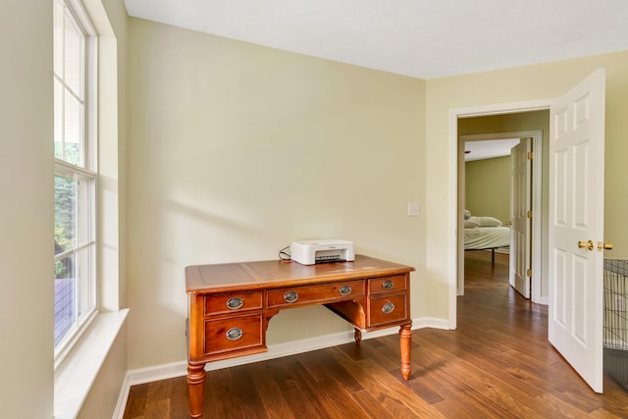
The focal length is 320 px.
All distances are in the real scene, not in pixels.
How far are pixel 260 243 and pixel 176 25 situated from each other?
5.12 feet

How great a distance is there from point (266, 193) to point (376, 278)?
3.25ft

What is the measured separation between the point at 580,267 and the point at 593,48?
65.7 inches

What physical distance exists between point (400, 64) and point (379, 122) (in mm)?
495

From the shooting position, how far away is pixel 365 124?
2736 mm

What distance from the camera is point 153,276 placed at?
6.77 feet

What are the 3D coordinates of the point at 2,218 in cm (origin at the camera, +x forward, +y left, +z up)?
(67, 65, -2)

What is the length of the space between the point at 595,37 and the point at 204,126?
2808 mm

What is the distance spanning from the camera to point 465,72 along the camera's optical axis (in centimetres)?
282

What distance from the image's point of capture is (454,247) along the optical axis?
9.56 ft

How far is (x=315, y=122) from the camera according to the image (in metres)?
2.53

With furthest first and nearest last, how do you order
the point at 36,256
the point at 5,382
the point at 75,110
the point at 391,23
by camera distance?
the point at 391,23, the point at 75,110, the point at 36,256, the point at 5,382

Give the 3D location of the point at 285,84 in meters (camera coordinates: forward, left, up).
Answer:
(2.43, 0.22, 0.95)

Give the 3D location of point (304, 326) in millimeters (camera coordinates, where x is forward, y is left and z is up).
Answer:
(2480, 72, -904)

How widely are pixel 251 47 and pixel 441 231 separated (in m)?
2.22

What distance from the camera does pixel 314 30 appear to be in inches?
85.7

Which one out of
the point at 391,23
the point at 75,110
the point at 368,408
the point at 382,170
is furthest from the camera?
the point at 382,170

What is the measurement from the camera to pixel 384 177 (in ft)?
9.27

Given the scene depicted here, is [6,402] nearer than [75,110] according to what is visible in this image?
Yes

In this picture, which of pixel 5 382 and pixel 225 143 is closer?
pixel 5 382

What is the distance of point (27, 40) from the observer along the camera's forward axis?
2.55ft

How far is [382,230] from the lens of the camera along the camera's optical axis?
2.82 m

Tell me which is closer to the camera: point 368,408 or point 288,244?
point 368,408
